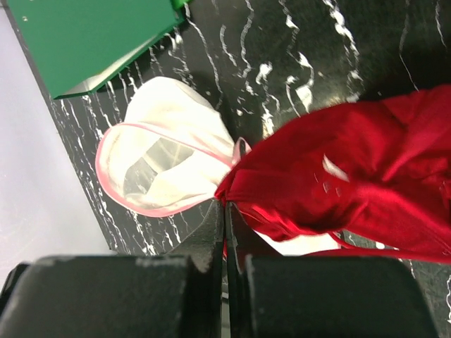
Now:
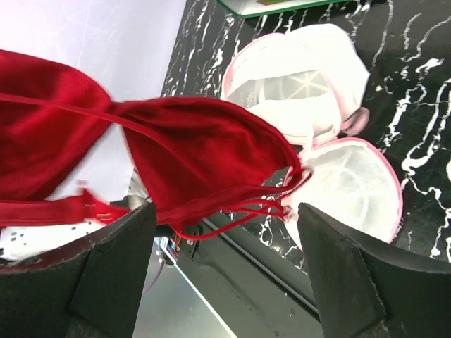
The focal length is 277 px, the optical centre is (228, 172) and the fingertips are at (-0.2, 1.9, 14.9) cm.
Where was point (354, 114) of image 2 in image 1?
[234, 150]
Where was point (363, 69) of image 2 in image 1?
[210, 110]
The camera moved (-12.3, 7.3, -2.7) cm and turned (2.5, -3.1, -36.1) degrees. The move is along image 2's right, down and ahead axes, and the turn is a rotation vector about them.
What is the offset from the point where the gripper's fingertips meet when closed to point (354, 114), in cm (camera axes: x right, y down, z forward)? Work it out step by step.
In image 1: (234, 150)
Lens distortion: small
Without the rotation = (234, 150) rotated by (-2.5, 3.1, 36.1) degrees = (256, 174)
Disparity in x = 256 - 354 = -98 px
Pixels from centre = 256 - 228 = 28 px
Depth = (focal length × move right - pixels from centre × move ahead) / disparity = (277 × (-12.3) - 28 × (-2.7)) / (-98) = (-3407.1 - (-75.6)) / (-98) = -3331.5 / (-98) = 34.0 cm
Right of the camera = (x - centre x) × depth / focal length = (354 - 228) × 34.0 / 277 = 15.5 cm
Down from the camera = (y - centre y) × depth / focal length = (114 - 172) × 34.0 / 277 = -7.1 cm
From the fingertips = (right, down, depth) - fingertips = (15.5, -7.1, 34.0) - (-0.2, 1.9, 14.9) = (15.7, -9.0, 19.1) cm
If I closed now, would that point be between the fingertips? no
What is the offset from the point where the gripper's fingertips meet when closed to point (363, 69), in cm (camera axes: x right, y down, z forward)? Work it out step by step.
In image 1: (210, 110)
Lens distortion: small
Without the rotation = (210, 110) rotated by (-2.5, 3.1, 36.1) degrees = (260, 128)
Disparity in x = 260 - 363 = -103 px
Pixels from centre = 260 - 228 = 32 px
Depth = (focal length × move right - pixels from centre × move ahead) / disparity = (277 × (-12.3) - 32 × (-2.7)) / (-103) = (-3407.1 - (-86.4)) / (-103) = -3320.7 / (-103) = 32.2 cm
Right of the camera ≈ 16.0 cm
Down from the camera ≈ -12.1 cm
From the fingertips = (right, down, depth) - fingertips = (16.0, -12.1, 32.2) - (-0.2, 1.9, 14.9) = (16.2, -14.0, 17.3) cm
If I closed now, would that point be between the fingertips? no
